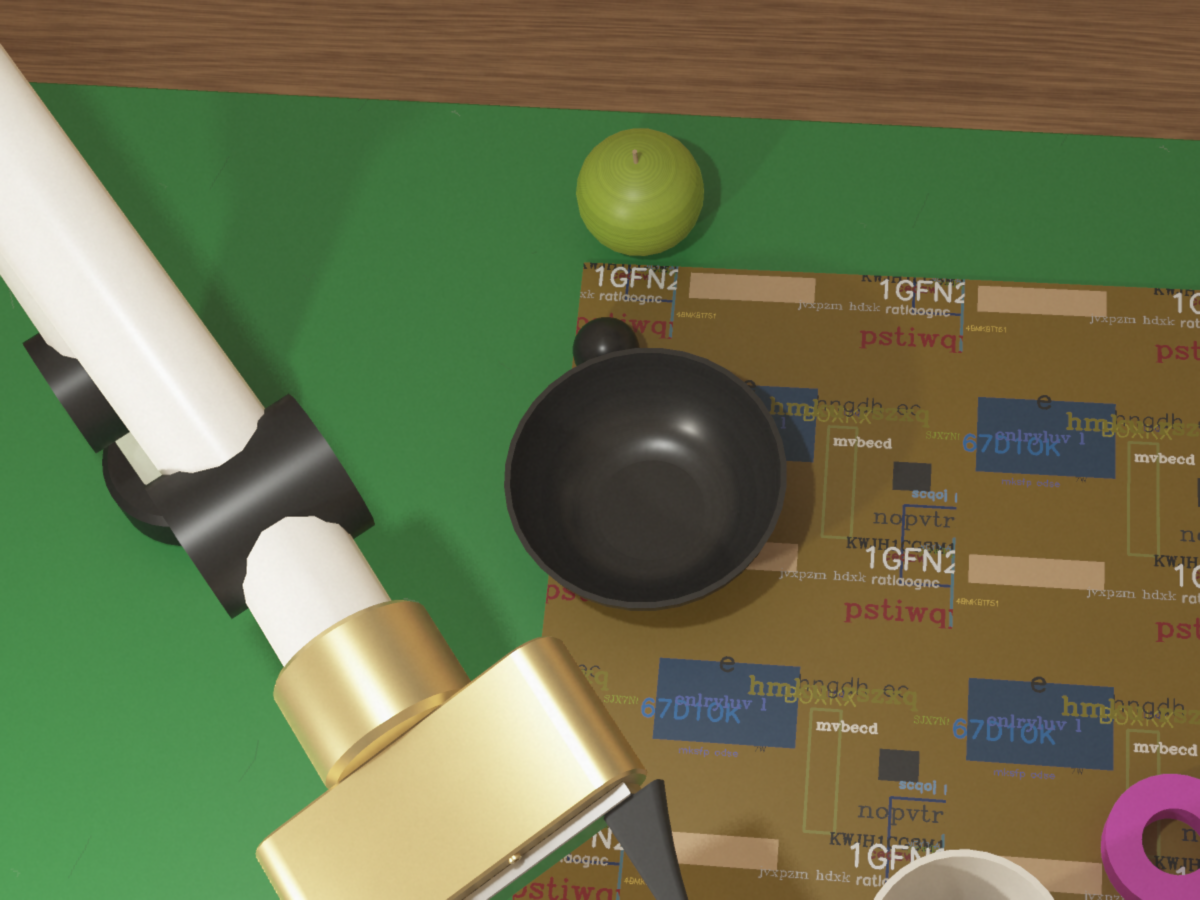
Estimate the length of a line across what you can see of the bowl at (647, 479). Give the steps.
Physical span ≈ 14.1 cm
Opposite edges: (504, 479), (786, 479)
Span in the image = 786 - 504 = 282 px
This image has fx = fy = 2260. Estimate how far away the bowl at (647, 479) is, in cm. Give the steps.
Distance = focal length · physical span / span in the image = 2260 · 14.1 / 282 = 113.0 cm
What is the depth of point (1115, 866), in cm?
106.0
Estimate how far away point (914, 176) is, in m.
1.243
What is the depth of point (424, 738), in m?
0.835
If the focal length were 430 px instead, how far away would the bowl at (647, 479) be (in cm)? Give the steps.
Distance = focal length · physical span / span in the image = 430 · 14.1 / 282 = 21.5 cm
